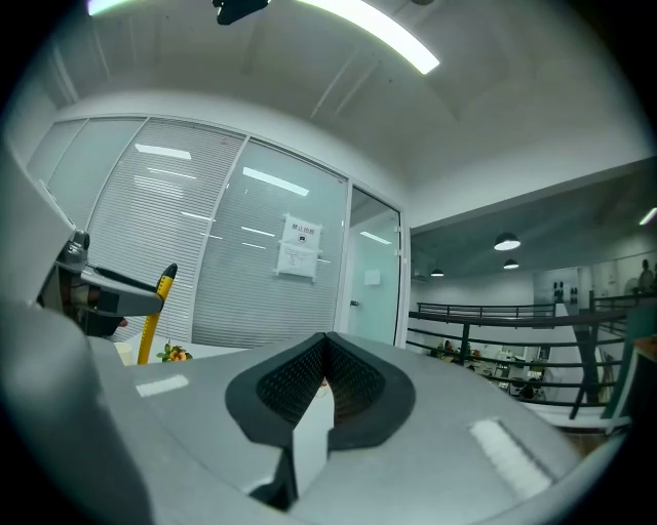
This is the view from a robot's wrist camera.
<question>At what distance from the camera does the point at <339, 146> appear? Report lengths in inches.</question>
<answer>61.3 in</answer>
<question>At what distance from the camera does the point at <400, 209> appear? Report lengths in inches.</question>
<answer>76.6 in</answer>
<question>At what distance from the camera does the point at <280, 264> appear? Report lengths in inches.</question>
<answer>44.1 in</answer>
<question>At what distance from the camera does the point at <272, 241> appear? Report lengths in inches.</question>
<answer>44.0 in</answer>
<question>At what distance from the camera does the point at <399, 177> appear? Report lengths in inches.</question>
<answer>80.6 in</answer>
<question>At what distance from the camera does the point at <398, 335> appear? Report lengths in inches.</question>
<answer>64.3 in</answer>
